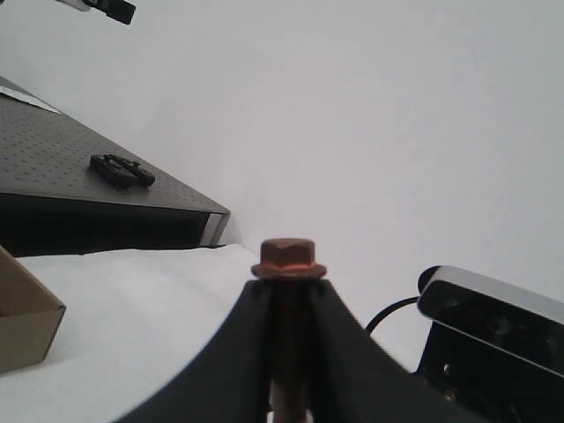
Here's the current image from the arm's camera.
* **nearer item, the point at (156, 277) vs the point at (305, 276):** the point at (305, 276)
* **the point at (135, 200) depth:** 69 centimetres
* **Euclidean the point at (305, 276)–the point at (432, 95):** 70 centimetres
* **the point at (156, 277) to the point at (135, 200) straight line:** 16 centimetres
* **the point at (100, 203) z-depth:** 61 centimetres
